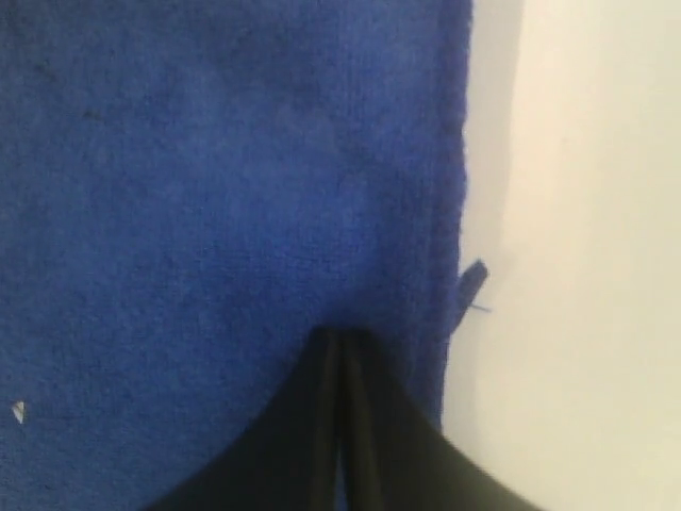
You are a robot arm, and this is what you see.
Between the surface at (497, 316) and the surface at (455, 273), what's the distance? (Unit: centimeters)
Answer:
Best guess: 1.6 cm.
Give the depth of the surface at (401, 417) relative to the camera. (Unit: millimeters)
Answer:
It's roughly 82 mm from the lens.
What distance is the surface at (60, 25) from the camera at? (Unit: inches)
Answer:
The camera is 4.1 in from the surface at (60, 25).
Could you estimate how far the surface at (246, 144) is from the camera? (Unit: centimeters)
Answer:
About 10.7 cm.
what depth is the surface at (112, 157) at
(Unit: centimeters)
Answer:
Its depth is about 10.9 cm.
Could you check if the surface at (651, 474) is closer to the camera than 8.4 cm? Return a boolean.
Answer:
False
